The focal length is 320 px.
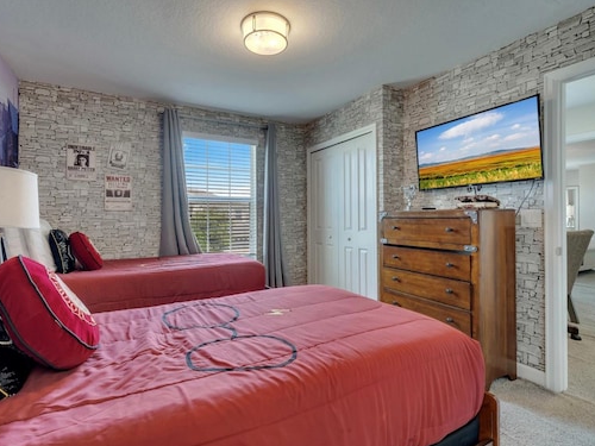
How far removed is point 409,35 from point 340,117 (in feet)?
5.38

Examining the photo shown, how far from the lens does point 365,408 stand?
1.01 metres

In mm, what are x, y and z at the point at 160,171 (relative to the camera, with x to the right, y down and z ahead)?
(-1631, -610, 3708)

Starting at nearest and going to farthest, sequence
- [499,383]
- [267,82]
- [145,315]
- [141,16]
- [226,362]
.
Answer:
[226,362], [145,315], [141,16], [499,383], [267,82]

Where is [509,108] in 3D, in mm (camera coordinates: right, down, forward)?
(1621, -879, 2478)

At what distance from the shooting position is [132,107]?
3.52 m

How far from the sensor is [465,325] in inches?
89.8

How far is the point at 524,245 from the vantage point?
2.48 m

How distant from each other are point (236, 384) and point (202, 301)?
3.35ft

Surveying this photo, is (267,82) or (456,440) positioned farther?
(267,82)

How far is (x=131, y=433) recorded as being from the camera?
72 centimetres

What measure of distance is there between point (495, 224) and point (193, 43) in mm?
2613

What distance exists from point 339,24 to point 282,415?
2.33 metres

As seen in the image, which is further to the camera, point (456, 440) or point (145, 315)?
point (145, 315)

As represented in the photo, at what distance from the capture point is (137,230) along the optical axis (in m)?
3.58

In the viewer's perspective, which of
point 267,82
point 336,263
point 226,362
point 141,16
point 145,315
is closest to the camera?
point 226,362

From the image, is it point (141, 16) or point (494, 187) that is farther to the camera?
point (494, 187)

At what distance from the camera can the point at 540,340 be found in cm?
238

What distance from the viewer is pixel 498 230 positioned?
2344mm

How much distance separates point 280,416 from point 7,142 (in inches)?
131

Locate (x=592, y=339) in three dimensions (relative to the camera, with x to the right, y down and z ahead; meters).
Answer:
(2.76, 1.09, 3.14)

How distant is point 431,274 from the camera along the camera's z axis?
2501 millimetres

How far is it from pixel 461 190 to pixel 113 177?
3.55 m
